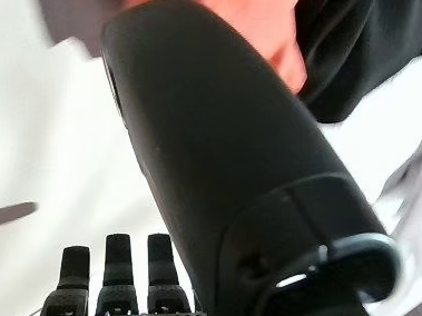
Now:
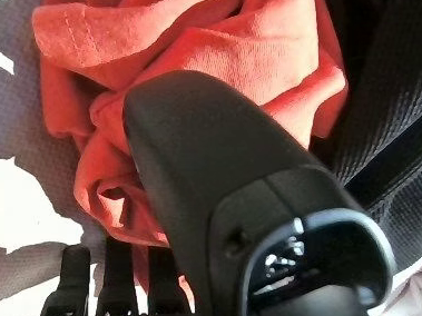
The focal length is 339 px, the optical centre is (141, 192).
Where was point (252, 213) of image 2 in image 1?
on the gripper
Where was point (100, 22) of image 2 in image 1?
out of view
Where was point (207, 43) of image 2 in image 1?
out of view
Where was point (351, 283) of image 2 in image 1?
on the gripper
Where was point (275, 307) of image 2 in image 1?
on the gripper
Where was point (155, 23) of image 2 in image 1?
out of view
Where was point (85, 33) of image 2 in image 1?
out of view
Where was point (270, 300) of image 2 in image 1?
on the gripper
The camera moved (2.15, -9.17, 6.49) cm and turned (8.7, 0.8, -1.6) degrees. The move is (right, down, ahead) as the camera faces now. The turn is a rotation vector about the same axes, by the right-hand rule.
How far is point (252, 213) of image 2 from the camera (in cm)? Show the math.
Match in image 1: it moves with the camera, so can't triangulate
Estimated depth ≈ 5.1 cm
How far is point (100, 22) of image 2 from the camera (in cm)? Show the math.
Match in image 1: out of view, so can't triangulate
Estimated depth ≈ 9.3 cm
